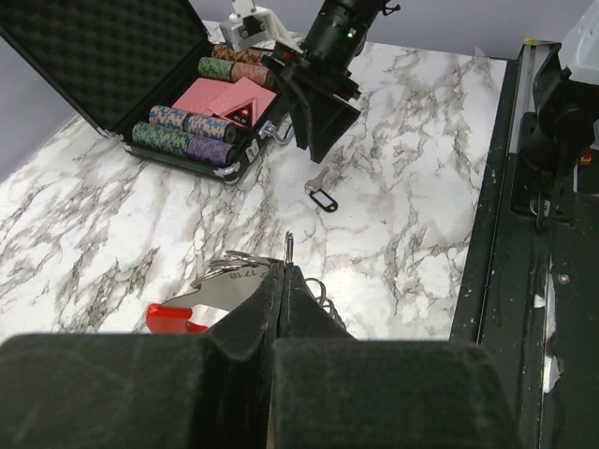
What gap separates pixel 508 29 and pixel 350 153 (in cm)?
40.9

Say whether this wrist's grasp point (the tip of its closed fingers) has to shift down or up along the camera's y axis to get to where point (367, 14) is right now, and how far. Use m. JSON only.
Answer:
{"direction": "up", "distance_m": 0.239}

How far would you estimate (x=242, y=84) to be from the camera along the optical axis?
0.62 m

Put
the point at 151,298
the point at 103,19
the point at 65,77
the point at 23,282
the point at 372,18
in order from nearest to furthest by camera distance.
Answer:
1. the point at 372,18
2. the point at 151,298
3. the point at 23,282
4. the point at 65,77
5. the point at 103,19

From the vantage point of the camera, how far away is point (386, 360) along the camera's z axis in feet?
0.11

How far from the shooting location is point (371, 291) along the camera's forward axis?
42.8 cm

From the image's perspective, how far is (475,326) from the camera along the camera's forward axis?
0.40m

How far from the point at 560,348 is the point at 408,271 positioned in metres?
0.17

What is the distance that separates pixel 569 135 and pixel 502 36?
0.37 meters

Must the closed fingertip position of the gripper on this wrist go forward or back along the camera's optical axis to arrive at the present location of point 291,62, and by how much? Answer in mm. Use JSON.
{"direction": "forward", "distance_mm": 212}

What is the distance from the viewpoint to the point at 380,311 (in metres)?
0.41

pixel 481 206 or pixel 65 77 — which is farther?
pixel 65 77

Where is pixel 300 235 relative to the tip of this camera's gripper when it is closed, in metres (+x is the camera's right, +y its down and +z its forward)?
(0.005, -0.010, 0.332)

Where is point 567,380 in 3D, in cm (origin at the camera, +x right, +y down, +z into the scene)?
(26.0, 14.8, 35.4)

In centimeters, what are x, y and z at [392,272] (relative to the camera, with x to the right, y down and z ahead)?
(10.8, 5.2, 43.9)

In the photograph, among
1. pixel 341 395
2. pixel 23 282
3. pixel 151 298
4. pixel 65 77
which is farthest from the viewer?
pixel 65 77

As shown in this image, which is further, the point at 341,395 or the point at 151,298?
the point at 151,298

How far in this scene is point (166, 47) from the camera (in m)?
0.64

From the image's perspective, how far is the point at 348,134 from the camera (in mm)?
579

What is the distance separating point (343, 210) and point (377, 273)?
10.4 centimetres

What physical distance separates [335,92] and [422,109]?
258 millimetres

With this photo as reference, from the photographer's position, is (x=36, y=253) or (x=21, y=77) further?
(x=21, y=77)

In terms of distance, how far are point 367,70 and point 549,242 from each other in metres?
0.42

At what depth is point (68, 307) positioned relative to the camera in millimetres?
452

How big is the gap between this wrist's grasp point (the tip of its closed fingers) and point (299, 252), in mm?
318

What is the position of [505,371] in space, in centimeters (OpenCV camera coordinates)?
(20.6, 14.5, 36.7)

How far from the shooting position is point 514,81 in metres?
0.62
